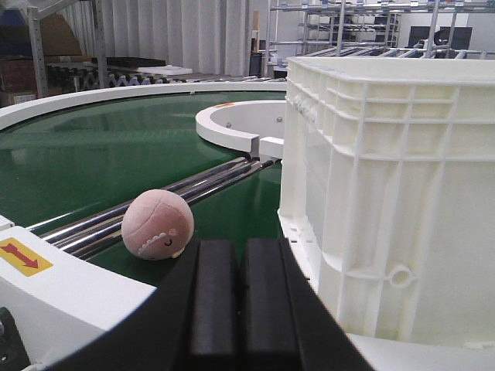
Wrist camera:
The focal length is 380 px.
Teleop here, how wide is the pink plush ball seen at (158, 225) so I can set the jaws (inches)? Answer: ~3.2 in.
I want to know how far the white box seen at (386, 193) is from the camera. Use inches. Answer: ~10.6 in.
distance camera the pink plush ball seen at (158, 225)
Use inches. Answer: ~16.7 in.
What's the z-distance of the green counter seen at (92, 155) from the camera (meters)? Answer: ~0.809 m.
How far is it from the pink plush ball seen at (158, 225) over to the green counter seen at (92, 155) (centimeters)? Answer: ~45.3 cm.
